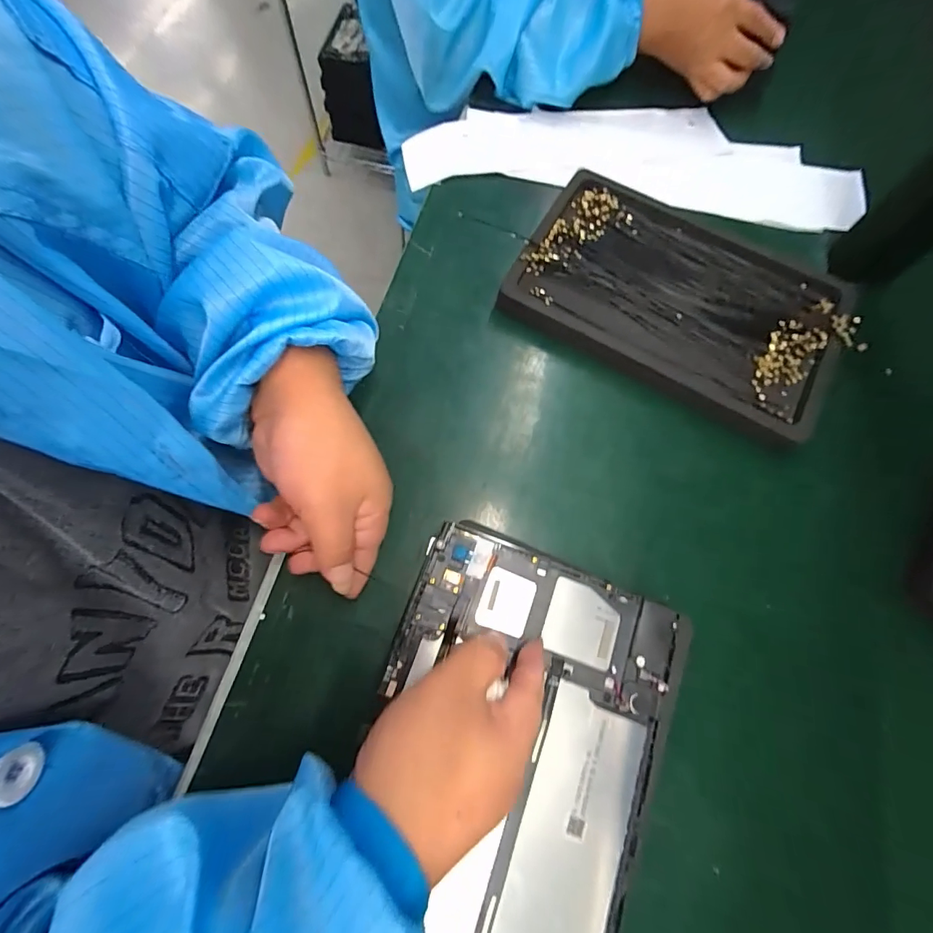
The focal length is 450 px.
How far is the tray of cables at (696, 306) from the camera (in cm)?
35.9
